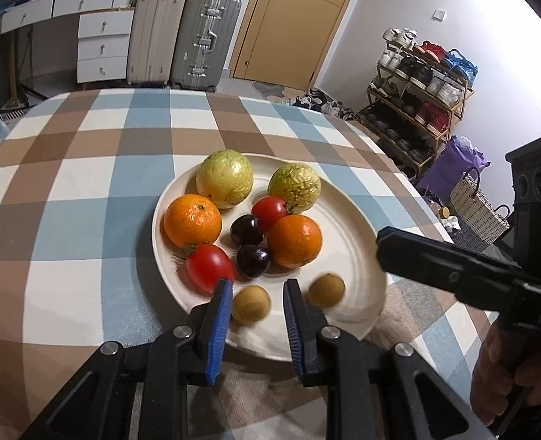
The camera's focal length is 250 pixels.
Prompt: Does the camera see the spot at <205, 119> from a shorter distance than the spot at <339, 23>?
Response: yes

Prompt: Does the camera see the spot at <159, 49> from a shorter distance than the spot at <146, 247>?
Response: no

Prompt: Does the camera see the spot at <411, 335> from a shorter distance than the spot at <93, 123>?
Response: yes

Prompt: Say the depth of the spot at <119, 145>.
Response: 23.1 centimetres

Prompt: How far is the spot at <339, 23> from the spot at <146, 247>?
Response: 280.3 centimetres

